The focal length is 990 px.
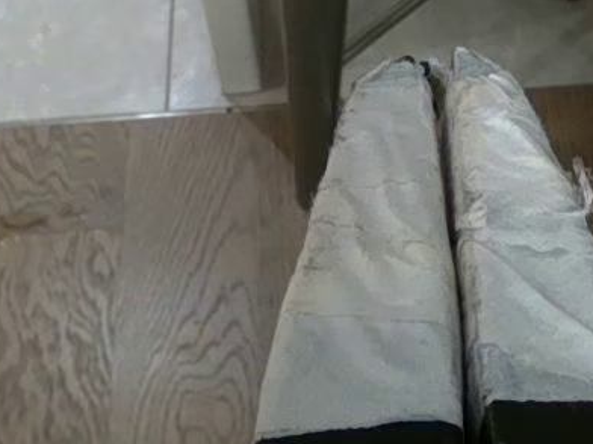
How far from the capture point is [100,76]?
1.030 meters

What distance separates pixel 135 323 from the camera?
892 mm

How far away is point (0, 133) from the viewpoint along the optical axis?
100.0cm

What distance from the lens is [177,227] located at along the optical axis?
93.4 cm

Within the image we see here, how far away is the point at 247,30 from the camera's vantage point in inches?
36.03

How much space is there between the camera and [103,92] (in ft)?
3.340

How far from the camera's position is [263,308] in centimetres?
89.6
